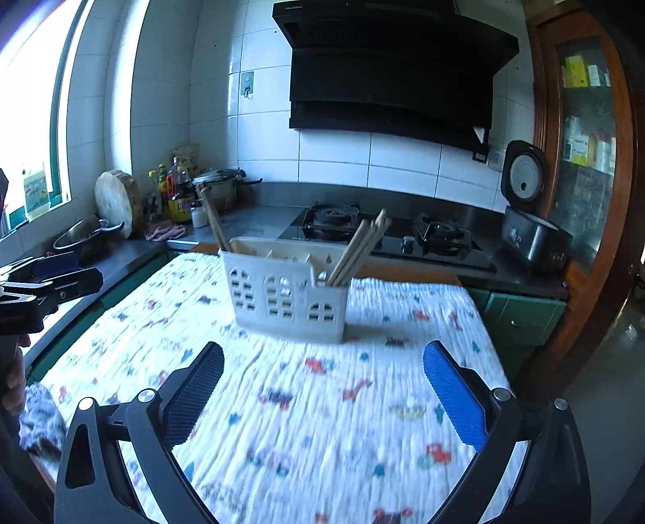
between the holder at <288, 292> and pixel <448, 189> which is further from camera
pixel <448, 189>
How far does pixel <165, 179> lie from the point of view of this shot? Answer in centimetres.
90.0 centimetres
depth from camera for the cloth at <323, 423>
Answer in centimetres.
26.0 centimetres
